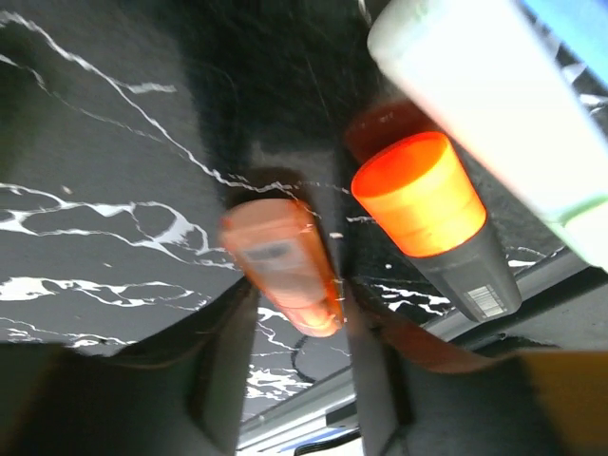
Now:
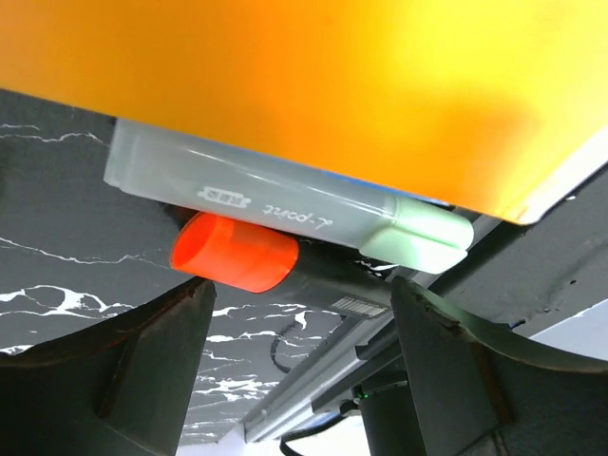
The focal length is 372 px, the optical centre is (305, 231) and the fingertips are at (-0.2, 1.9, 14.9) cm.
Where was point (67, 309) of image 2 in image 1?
[164, 242]
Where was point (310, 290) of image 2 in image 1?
[472, 265]
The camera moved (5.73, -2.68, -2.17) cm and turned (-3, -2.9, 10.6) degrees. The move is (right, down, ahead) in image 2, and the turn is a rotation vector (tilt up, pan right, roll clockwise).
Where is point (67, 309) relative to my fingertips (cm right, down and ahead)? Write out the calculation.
Match in image 1: (164, 242)
Lens distortion: small
Without the rotation = (164, 242) rotated by (3, 2.9, -10.6) degrees = (188, 246)
Disparity in x = 188 − 67 = 121 px
Pixels from centre = 188 − 305 = -117 px
Depth = (focal length × move right − pixels from centre × move ahead) / disparity = (372 × 5.73 − (-117) × (-2.17)) / 121 = (2131.56 − 253.89) / 121 = 1877.67 / 121 = 15.5 cm
Right of the camera = (x − centre x) × depth / focal length = (67 − 305) × 15.5 / 372 = -9.9 cm
Down from the camera = (y − centre y) × depth / focal length = (309 − 231) × 15.5 / 372 = 3.2 cm
Offset = (right, down, depth) − fingertips = (-9.9, 3.2, 15.5) − (-0.2, 1.9, 14.9) = (-9.7, 1.3, 0.6) cm
Between the fingers? no
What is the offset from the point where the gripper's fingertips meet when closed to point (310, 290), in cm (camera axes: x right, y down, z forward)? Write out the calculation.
Match in image 1: (472, 265)
Lens distortion: small
Without the rotation = (472, 265) rotated by (3, 2.9, -10.6) degrees = (497, 212)
Disparity in x = 497 − 310 = 187 px
Pixels from centre = 497 − 305 = 192 px
Depth = (focal length × move right − pixels from centre × move ahead) / disparity = (372 × 5.73 − 192 × (-2.17)) / 187 = (2131.56 − (-416.64)) / 187 = 2548.2 / 187 = 13.6 cm
Right of the camera = (x − centre x) × depth / focal length = (310 − 305) × 13.6 / 372 = 0.2 cm
Down from the camera = (y − centre y) × depth / focal length = (290 − 231) × 13.6 / 372 = 2.2 cm
Offset = (right, down, depth) − fingertips = (0.2, 2.2, 13.6) − (-0.2, 1.9, 14.9) = (0.4, 0.3, -1.3) cm
Between the fingers? yes
